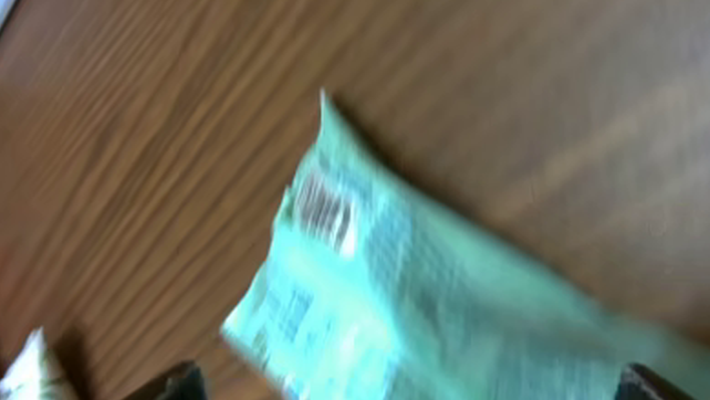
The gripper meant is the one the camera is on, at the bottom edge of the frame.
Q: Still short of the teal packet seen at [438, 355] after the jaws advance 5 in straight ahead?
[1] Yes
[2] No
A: 2
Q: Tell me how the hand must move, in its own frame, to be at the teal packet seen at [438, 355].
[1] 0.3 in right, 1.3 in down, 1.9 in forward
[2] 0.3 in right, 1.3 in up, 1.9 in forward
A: 1
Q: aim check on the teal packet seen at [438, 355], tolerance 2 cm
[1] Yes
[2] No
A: 2
